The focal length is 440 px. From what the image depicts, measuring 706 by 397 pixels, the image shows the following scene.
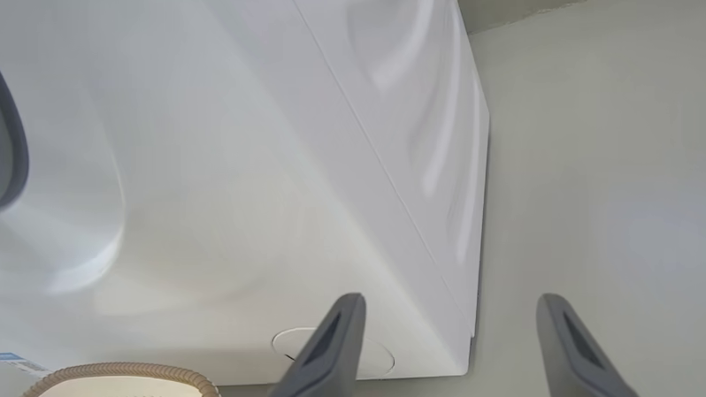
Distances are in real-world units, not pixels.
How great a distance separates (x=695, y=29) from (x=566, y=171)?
1.162 ft

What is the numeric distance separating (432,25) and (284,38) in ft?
0.88

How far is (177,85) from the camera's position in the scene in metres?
0.20

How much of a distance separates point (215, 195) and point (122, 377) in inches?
11.08

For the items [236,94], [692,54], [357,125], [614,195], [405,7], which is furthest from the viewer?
[692,54]

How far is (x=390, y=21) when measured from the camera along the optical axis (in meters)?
0.33

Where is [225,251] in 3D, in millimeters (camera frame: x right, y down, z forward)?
(-77, 34, 286)

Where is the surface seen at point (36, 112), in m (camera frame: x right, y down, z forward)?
(-0.164, -0.044, 0.263)

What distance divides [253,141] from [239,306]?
169mm

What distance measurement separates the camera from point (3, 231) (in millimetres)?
368

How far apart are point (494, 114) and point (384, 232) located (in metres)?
0.48

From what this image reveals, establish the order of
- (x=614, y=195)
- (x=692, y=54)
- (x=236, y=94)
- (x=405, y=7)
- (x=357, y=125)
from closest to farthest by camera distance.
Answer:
(x=236, y=94), (x=357, y=125), (x=405, y=7), (x=614, y=195), (x=692, y=54)

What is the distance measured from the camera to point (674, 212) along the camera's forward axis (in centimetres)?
39.5

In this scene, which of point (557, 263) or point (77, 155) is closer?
point (77, 155)

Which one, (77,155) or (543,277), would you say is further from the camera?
(543,277)

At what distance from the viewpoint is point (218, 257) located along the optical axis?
29.4cm

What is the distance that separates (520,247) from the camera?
1.505 feet

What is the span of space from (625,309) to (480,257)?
0.534 feet

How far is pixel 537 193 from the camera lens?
0.51 m

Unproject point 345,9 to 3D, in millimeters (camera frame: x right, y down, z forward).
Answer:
(-3, -110, 268)

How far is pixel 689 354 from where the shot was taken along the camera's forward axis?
29.5 cm

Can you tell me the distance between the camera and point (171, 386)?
395 mm

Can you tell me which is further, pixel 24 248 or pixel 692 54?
pixel 692 54
